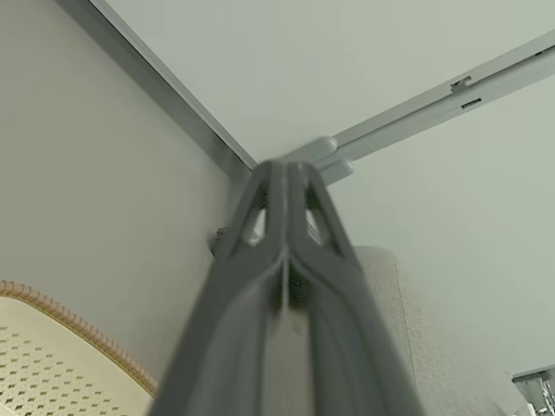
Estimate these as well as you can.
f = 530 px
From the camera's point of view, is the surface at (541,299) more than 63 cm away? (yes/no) yes
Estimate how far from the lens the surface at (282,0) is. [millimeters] around 784 mm
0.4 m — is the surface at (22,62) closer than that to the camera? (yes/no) no
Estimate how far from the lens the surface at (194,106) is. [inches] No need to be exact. around 37 in
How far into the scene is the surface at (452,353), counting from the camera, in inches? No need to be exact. around 26 in
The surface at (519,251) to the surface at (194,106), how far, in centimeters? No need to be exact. around 77 cm
